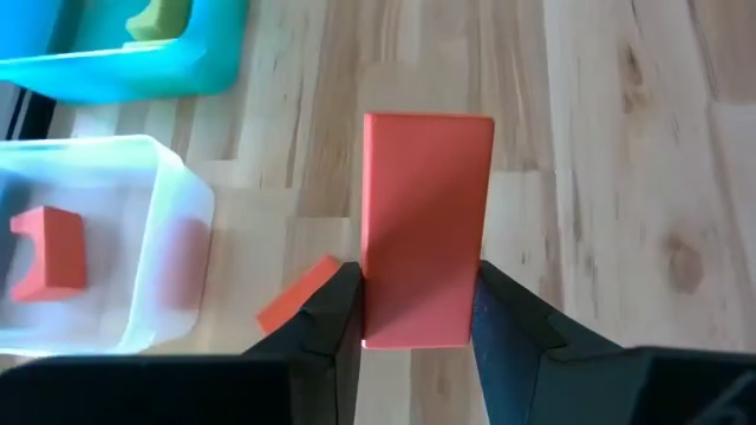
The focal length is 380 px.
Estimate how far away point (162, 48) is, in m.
0.243
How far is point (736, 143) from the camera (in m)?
0.222
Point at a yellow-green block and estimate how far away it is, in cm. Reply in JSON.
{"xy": [158, 24], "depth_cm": 29.8}
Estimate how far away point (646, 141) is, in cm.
23.2
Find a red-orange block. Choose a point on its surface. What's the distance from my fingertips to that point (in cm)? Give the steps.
Where the fingertips would meet: pixel (416, 283), depth ≈ 11.0 cm
Red-orange block: pixel (427, 163), depth ≈ 8.8 cm
Forward = object depth - fingertip depth = 8.8 - 11.0 = -2.2 cm
Right of the fingertips ≈ 0.0 cm
Down from the fingertips ≈ -3.1 cm
Distance = √(forward² + right² + down²) = √((-2.2)² + 0.0² + (-3.1)²) = 3.8 cm
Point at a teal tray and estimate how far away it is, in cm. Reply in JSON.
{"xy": [66, 59], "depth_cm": 25.8}
